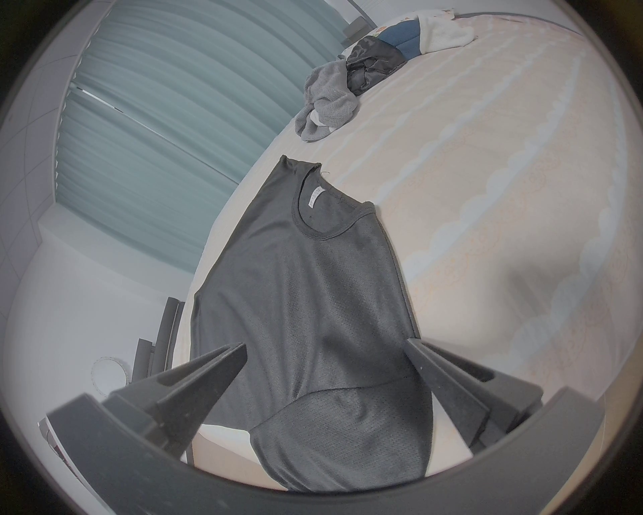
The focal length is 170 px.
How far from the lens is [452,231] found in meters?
0.10

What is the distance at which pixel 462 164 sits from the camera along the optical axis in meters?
0.10

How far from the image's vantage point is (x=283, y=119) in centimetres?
119.3

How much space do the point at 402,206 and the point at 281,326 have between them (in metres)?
0.16

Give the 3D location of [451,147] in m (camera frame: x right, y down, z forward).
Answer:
(0.115, -0.096, 0.114)

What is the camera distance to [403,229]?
0.406ft

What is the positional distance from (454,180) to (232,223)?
2.276 ft

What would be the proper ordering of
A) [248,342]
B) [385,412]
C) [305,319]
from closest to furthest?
[385,412]
[305,319]
[248,342]

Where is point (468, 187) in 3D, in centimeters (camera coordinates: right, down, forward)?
(10.5, -5.0, 9.5)

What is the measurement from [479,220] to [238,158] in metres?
1.74

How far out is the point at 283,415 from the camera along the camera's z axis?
0.371 feet

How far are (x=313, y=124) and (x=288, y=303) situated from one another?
409 millimetres

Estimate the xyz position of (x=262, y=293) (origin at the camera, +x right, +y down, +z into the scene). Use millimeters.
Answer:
(-78, 48, 222)

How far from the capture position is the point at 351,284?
128 mm

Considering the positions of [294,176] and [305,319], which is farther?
[294,176]

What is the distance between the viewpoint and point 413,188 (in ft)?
0.43

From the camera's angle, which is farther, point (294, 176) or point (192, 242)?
point (192, 242)

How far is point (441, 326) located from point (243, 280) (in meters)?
0.29

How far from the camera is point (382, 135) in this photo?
189 millimetres

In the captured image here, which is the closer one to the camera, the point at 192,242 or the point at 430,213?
the point at 430,213

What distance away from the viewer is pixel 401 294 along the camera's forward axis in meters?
0.10

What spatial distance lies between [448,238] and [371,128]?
0.21 meters

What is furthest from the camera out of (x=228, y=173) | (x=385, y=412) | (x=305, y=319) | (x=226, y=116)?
(x=228, y=173)
